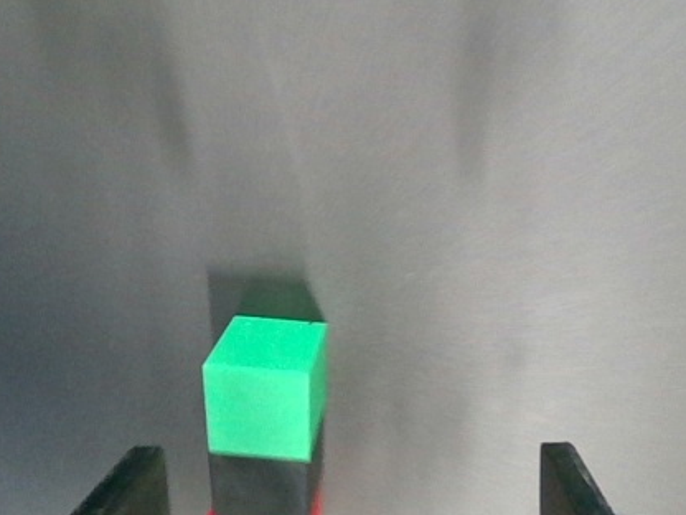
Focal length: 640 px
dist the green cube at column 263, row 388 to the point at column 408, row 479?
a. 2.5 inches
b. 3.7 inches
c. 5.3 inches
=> b
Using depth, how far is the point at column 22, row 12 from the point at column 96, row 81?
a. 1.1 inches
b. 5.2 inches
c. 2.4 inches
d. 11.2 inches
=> a
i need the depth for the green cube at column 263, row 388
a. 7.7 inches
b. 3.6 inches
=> a
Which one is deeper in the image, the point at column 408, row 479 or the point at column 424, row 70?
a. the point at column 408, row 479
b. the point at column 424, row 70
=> a
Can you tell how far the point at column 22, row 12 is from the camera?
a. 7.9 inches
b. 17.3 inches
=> a
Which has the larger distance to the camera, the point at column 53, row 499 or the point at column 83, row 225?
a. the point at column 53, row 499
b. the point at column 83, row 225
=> a
